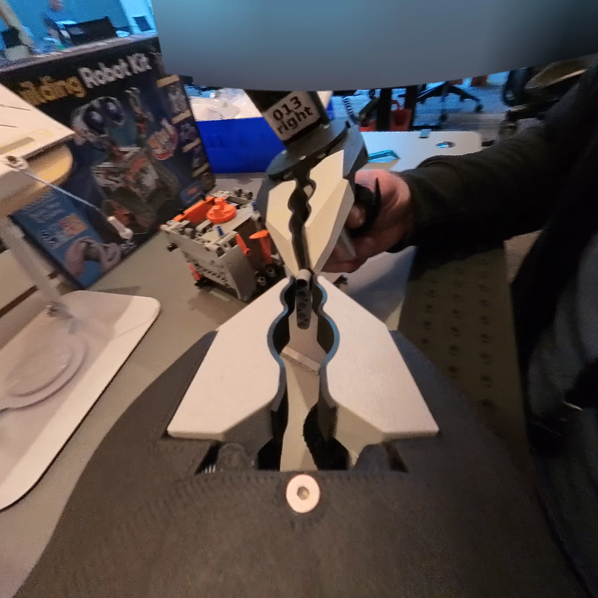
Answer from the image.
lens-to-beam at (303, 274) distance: 13.7 cm
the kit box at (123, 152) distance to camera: 39.1 cm
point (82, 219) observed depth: 36.7 cm
